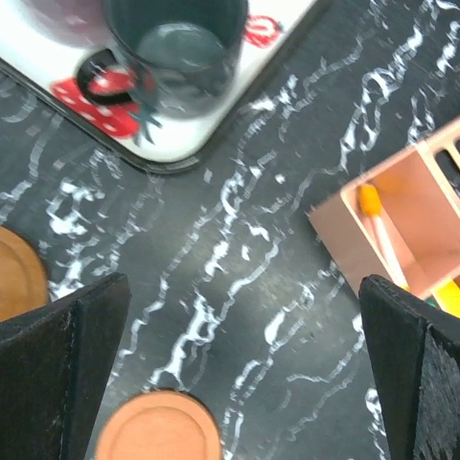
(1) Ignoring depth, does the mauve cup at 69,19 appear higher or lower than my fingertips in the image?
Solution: Higher.
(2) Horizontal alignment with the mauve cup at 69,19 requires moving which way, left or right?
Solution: Left.
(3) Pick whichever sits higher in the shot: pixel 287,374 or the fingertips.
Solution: The fingertips.
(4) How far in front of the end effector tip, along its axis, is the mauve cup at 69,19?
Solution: About 9.7 inches.
